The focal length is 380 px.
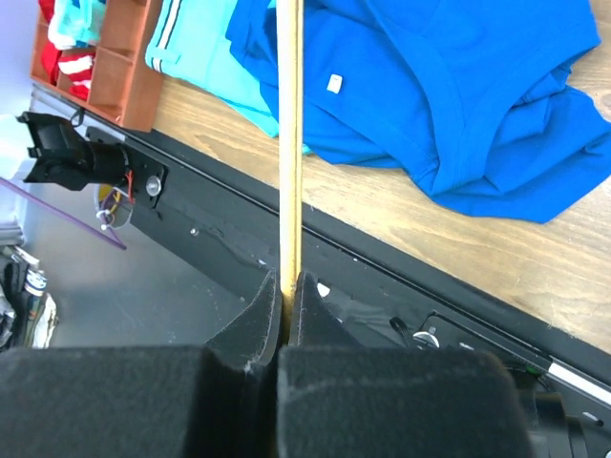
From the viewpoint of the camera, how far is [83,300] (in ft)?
2.23

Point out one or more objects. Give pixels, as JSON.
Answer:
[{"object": "hanger", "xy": [288, 143]}]

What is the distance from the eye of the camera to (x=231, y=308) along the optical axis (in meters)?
0.51

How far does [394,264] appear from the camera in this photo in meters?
0.40

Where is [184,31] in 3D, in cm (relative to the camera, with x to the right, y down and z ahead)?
(-15.4, -24.9, 46.4)

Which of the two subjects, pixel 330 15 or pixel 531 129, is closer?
pixel 531 129

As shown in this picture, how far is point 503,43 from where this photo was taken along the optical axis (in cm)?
29.9

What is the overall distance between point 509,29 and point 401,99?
99 mm

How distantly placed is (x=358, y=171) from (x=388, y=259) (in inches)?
3.97

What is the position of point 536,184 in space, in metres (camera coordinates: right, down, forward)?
(0.195, -0.040, 0.318)

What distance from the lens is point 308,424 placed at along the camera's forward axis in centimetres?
3.0

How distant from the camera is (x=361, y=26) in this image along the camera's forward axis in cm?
34.9

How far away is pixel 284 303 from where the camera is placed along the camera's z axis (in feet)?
0.37

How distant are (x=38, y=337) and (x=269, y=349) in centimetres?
84.9

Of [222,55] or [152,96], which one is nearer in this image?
[222,55]

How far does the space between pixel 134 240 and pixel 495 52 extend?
548 millimetres

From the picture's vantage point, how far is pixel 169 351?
34 mm
